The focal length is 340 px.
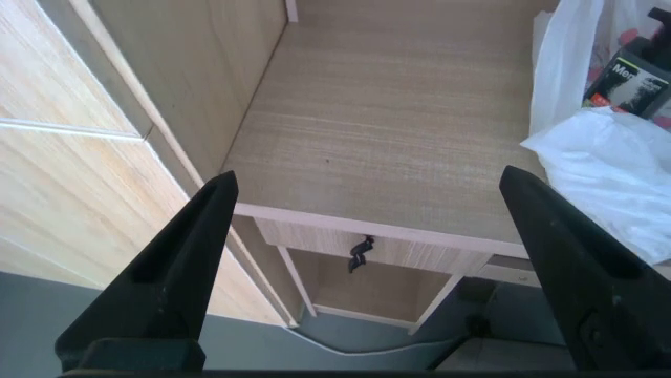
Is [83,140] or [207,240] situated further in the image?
[83,140]

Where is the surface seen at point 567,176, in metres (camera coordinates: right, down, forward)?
(0.202, -0.014, 0.294)

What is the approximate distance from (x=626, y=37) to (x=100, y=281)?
104.4cm

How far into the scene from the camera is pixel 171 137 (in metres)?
0.287

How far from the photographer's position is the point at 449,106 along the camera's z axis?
1.379 ft

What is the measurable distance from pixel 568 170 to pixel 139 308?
1.078 feet

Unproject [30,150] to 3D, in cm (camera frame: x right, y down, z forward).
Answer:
(-27.6, -3.9, 30.7)

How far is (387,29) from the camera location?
496 mm

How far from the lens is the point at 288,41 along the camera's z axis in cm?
49.8

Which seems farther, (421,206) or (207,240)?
(421,206)

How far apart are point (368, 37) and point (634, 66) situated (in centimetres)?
30.8

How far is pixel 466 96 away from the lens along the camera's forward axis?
1.405 ft

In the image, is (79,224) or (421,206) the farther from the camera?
(79,224)

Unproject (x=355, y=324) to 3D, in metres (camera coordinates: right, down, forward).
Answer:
(0.057, 0.360, 0.937)

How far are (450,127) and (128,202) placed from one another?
1.222 ft

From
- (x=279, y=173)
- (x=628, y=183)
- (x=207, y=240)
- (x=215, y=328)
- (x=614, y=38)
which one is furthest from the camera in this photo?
(x=215, y=328)

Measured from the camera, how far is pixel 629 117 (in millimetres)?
307

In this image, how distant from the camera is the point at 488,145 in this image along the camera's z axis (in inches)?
15.26

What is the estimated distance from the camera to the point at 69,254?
0.598 meters

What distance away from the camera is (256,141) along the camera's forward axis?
1.318ft

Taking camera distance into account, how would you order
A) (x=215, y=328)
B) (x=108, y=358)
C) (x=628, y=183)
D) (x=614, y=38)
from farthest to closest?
(x=215, y=328) → (x=614, y=38) → (x=628, y=183) → (x=108, y=358)

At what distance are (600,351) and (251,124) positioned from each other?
0.393 m

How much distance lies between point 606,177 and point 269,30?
41.4 cm
